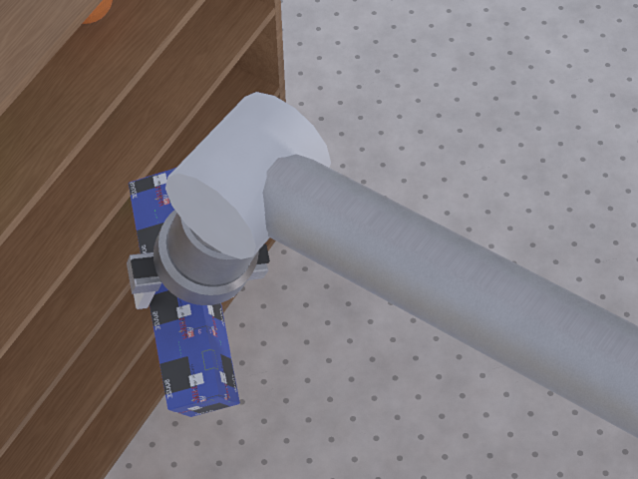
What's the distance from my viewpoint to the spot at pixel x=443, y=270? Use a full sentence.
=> The picture puts the spot at pixel x=443, y=270 at a depth of 88.4 cm.
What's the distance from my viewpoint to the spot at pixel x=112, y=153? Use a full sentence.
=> The picture puts the spot at pixel x=112, y=153 at a depth of 171.7 cm.
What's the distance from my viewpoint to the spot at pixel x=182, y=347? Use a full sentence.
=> The picture puts the spot at pixel x=182, y=347 at a depth of 115.4 cm.
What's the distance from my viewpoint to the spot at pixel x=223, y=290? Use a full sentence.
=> The picture puts the spot at pixel x=223, y=290 at a depth of 108.3 cm.
